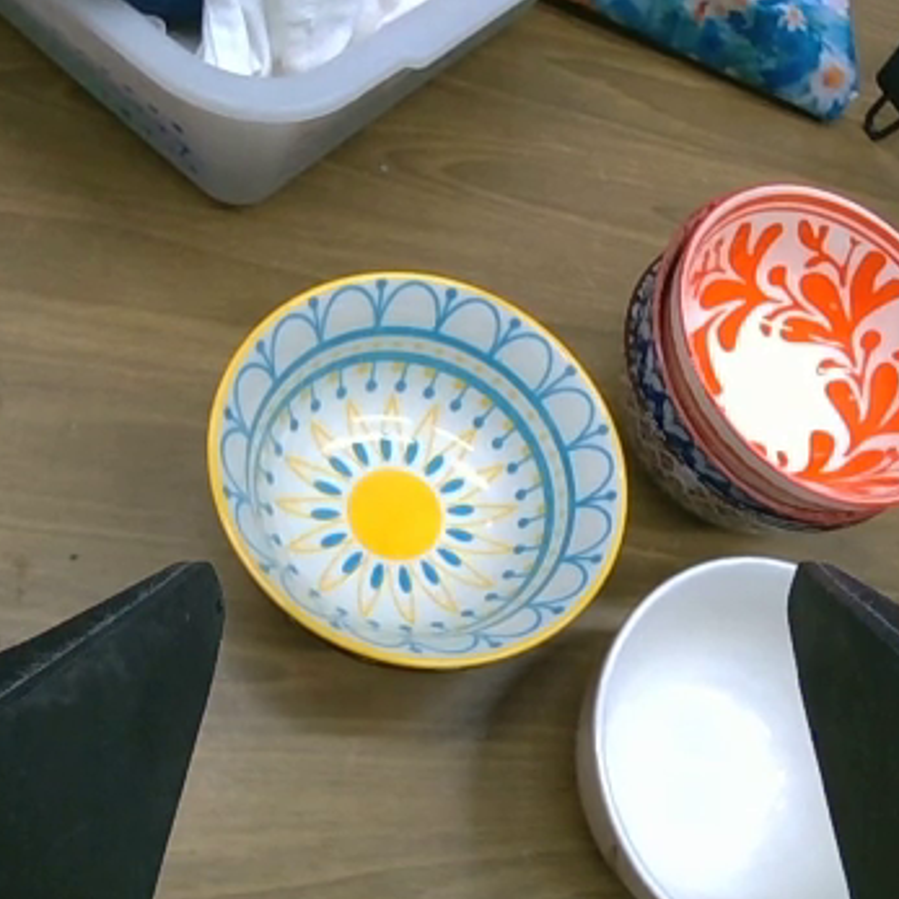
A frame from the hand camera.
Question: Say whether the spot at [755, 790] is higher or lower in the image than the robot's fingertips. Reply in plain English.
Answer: In the image, the spot at [755, 790] appears lower than the robot's fingertips.

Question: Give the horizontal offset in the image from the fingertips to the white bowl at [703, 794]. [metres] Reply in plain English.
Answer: To be in line with the white bowl at [703, 794], the fingertips should slide 0.058 m right.

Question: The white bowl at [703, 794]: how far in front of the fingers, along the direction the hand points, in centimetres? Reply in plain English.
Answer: The forward distance from the fingertips along the approach axis to the white bowl at [703, 794] is 4.9 cm.

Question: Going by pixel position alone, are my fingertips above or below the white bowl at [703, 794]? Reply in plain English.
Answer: In the shot, the fingertips are above the white bowl at [703, 794].

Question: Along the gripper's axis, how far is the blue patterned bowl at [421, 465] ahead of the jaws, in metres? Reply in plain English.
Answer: Looking down the gripper's axis, the fingertips are behind the blue patterned bowl at [421, 465] by 0.133 m.

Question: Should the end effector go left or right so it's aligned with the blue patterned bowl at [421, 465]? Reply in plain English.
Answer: Compared with the jaws, the blue patterned bowl at [421, 465] is off to the left.

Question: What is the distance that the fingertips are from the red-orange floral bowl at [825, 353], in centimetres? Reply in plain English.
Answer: The distance separating the red-orange floral bowl at [825, 353] from the fingertips is 25.8 cm.

